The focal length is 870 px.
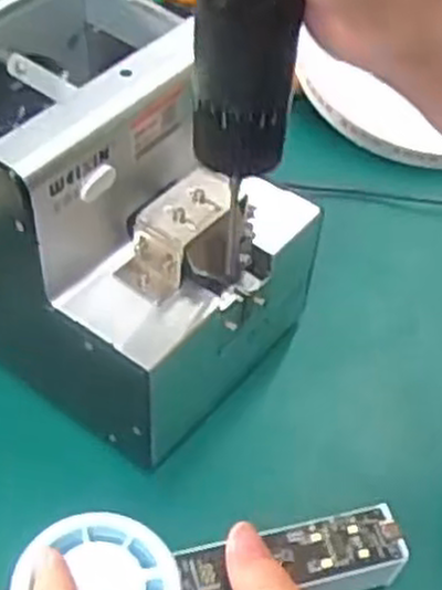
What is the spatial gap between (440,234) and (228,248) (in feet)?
0.607

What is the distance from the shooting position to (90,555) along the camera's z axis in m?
0.307

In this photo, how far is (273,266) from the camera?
38.7cm

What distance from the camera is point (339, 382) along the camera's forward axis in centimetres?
43.4

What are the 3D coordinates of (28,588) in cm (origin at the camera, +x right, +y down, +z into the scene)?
(-6.6, 10.0, 29.2)

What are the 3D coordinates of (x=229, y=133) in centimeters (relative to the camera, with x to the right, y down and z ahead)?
(0.3, -5.5, 30.6)

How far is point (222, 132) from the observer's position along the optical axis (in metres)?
0.305

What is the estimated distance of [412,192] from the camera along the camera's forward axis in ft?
1.733

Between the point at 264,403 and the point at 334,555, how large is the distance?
11.0 centimetres

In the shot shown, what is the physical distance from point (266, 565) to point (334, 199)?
26.1cm

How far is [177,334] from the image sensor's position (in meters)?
0.349

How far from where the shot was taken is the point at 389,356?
1.450ft

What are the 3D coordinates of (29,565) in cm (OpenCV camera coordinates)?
(-6.6, 9.4, 29.8)

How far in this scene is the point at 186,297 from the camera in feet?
1.194

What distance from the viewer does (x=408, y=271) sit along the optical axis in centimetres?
49.0
